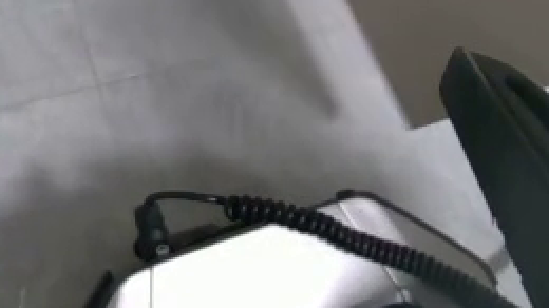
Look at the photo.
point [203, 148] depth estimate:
832 mm
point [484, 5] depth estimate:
612 mm
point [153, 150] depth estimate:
807 mm
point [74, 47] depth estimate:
786 mm
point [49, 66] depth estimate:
771 mm
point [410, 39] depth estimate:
705 mm
